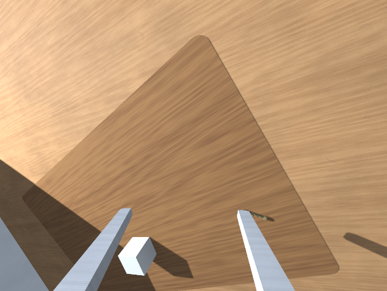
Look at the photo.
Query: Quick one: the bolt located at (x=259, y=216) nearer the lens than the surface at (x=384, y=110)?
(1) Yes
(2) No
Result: (2) No
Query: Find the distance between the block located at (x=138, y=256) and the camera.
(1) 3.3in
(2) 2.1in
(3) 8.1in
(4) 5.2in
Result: (3) 8.1in
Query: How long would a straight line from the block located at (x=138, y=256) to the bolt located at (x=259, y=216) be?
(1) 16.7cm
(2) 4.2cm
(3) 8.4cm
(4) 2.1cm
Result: (1) 16.7cm
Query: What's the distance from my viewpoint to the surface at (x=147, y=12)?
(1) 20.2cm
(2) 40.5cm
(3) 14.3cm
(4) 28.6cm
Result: (3) 14.3cm
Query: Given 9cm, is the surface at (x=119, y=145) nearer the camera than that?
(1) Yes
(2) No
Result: (2) No
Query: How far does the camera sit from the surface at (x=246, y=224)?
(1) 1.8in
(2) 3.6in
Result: (2) 3.6in
